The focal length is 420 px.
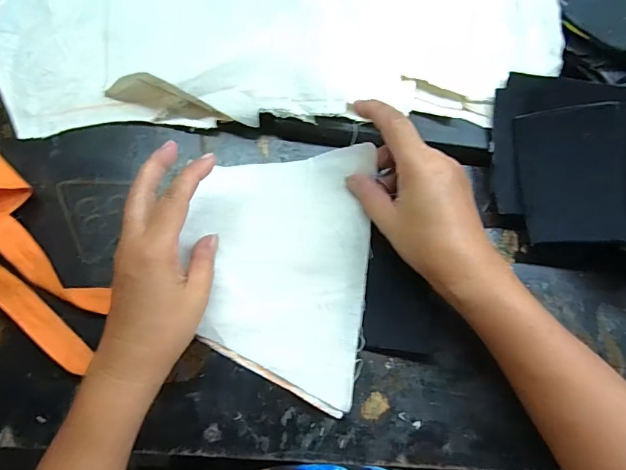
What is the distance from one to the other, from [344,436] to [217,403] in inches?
4.06

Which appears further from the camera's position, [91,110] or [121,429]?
[91,110]

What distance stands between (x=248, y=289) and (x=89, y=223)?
0.151 meters

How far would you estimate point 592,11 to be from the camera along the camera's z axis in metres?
0.353

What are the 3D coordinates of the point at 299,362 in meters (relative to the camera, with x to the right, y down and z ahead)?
(-0.011, 0.102, 0.336)

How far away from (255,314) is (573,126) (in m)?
0.296

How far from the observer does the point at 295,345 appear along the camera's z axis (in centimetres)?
33.8

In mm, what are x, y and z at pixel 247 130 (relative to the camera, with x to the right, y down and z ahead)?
(-58, -93, 373)

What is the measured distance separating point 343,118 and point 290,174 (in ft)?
0.216

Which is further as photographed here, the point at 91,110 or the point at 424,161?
the point at 91,110

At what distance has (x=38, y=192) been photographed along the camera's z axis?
0.363m

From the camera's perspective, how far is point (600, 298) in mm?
358

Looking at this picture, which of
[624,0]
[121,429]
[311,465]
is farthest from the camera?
[624,0]

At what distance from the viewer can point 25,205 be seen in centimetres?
35.5

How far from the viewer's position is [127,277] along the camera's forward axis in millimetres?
278

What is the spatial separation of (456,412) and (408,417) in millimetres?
39

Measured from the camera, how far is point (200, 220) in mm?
343

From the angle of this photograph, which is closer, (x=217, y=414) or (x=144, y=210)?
(x=144, y=210)

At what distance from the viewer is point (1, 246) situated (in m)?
0.327

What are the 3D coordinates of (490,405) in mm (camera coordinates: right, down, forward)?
(141, 135, 336)

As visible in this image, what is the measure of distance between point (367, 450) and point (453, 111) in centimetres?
28.6

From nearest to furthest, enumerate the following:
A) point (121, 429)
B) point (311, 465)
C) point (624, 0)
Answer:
1. point (121, 429)
2. point (311, 465)
3. point (624, 0)

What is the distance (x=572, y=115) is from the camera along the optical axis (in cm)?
33.8
